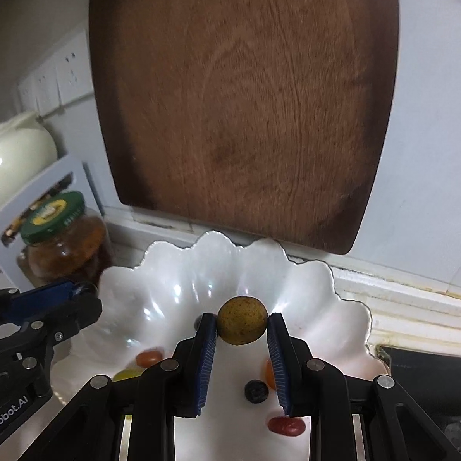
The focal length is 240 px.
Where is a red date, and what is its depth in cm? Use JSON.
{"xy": [290, 426], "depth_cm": 16.0}
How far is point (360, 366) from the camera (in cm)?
16.7
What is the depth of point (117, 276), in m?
0.23
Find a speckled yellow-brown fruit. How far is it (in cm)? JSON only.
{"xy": [241, 318], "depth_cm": 11.5}
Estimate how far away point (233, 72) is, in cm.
13.1
